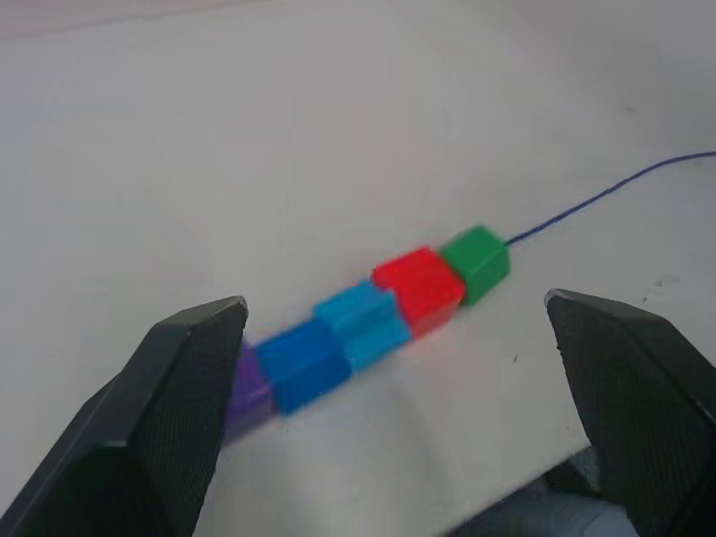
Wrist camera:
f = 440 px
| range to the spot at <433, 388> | 0.20 meters |
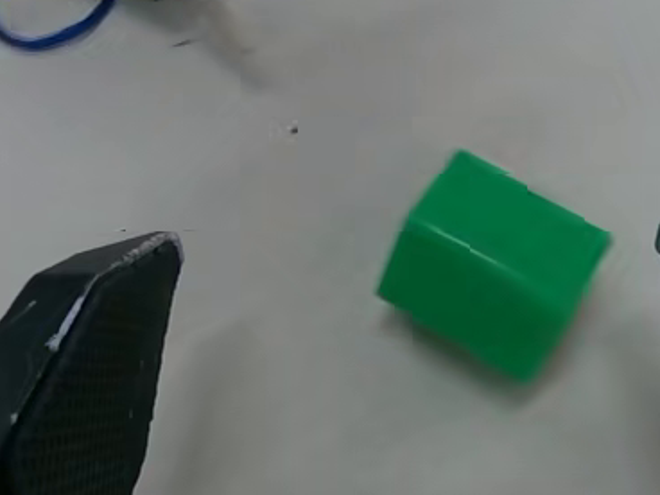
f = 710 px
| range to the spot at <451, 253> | 0.11 meters |
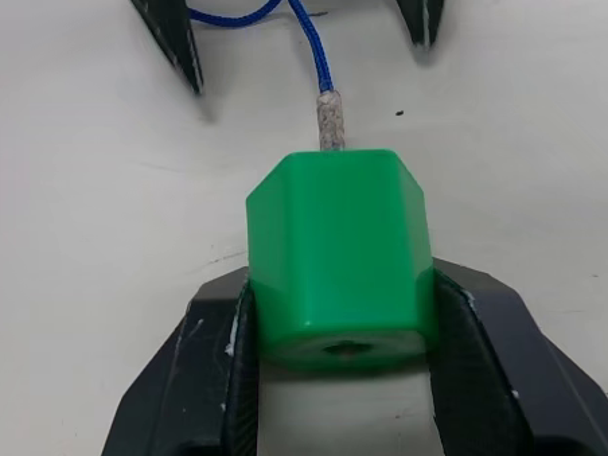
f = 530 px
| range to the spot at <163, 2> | 0.11 meters |
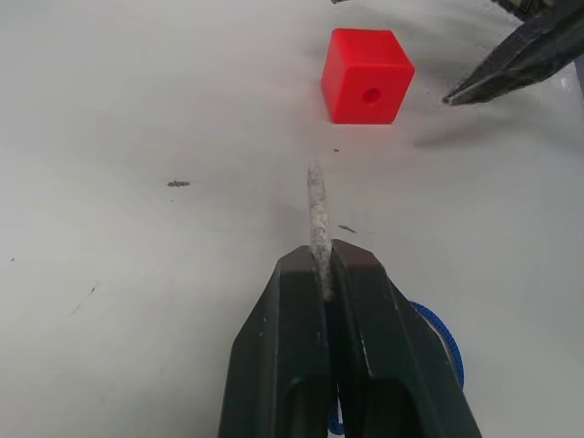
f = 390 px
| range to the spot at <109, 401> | 0.10 meters |
